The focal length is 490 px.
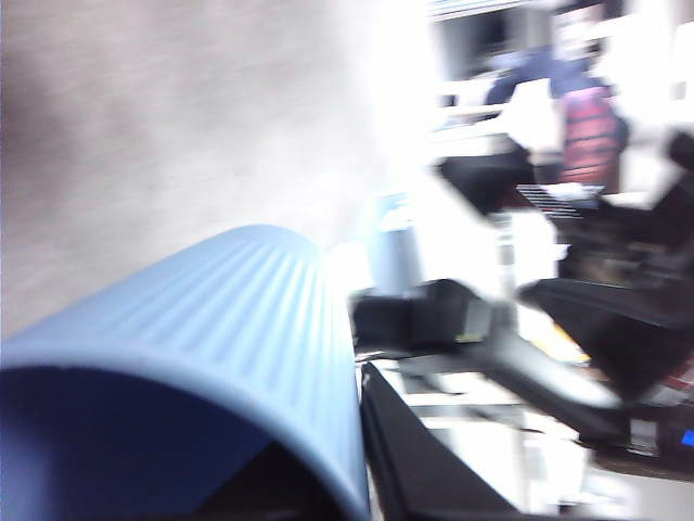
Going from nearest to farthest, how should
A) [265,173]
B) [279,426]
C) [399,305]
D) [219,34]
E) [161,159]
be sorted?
[279,426] → [161,159] → [219,34] → [265,173] → [399,305]

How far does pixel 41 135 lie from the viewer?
0.222m

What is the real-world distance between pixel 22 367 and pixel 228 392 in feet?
0.175

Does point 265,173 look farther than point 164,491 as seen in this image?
Yes

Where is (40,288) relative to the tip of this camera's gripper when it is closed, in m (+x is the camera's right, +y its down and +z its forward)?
(-0.144, -0.017, 0.102)

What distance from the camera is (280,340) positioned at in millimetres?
86

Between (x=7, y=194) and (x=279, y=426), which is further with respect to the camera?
(x=7, y=194)

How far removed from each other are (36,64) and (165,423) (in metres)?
0.181

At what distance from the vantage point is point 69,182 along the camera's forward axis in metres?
0.235

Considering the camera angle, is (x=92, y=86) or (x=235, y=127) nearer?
(x=92, y=86)

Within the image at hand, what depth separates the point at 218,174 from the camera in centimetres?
32.2

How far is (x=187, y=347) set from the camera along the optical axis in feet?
0.234

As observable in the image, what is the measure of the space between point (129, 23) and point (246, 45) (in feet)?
0.320

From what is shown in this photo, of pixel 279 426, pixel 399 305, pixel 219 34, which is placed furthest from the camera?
pixel 399 305

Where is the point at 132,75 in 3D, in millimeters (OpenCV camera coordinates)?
(-118, -98, 262)

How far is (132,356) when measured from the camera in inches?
2.58

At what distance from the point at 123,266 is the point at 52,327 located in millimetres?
208

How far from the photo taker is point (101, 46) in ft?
0.804

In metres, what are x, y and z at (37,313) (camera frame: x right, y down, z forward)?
(-0.144, 0.024, 0.224)

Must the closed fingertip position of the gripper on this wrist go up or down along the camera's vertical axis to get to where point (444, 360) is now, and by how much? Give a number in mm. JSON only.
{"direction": "down", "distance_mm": 62}

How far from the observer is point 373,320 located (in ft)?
1.589

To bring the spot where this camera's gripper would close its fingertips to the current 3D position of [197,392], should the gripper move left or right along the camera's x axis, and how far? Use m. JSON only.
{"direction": "left", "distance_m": 0.022}

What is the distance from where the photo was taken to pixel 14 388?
0.097 meters

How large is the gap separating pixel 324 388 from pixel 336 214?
0.392m

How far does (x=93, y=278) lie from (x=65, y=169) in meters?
0.054

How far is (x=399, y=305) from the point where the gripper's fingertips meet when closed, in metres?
0.358

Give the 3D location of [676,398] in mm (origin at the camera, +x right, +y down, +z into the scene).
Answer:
(159, 68, 244)
